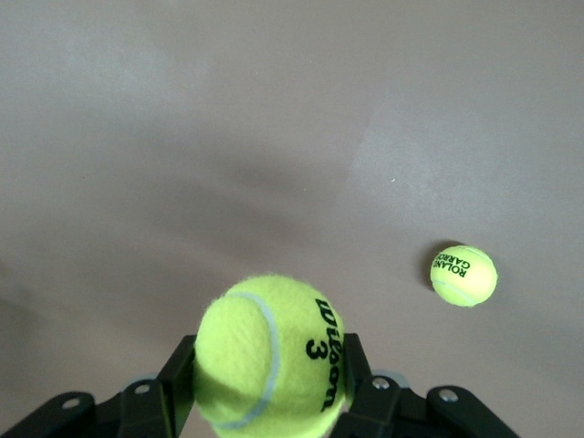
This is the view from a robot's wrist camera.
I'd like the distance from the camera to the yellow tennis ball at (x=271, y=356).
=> 12.1 cm
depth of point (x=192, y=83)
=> 44.3 cm
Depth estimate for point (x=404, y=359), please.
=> 45.5 cm
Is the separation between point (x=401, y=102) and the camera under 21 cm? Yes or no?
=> No
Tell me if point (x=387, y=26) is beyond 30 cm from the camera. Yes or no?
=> Yes
